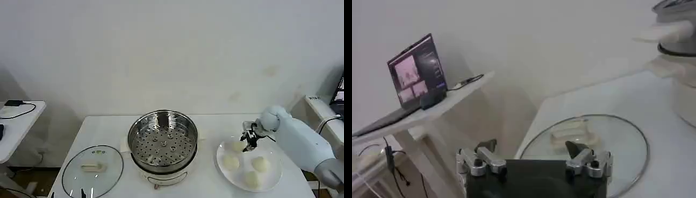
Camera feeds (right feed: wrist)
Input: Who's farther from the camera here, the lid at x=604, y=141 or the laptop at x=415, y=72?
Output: the laptop
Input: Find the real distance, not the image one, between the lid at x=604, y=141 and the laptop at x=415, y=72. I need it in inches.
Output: approximately 32.5 inches
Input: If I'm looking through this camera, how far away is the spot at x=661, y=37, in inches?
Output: approximately 9.8 inches
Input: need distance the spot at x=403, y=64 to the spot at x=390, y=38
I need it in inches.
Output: approximately 11.1 inches
